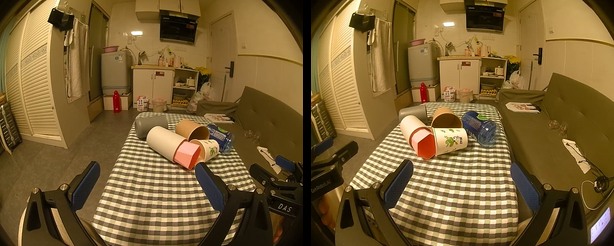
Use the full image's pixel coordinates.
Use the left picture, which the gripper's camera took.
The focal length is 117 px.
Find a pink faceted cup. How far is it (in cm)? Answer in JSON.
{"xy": [187, 155], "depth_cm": 24.8}
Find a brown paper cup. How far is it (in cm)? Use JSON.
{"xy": [192, 129], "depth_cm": 30.8}
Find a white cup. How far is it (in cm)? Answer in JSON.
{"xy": [164, 141], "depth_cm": 29.3}
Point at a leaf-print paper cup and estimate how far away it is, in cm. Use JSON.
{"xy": [210, 149], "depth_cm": 26.5}
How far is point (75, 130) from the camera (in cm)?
122.5
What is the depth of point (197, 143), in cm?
27.6
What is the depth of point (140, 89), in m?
2.015
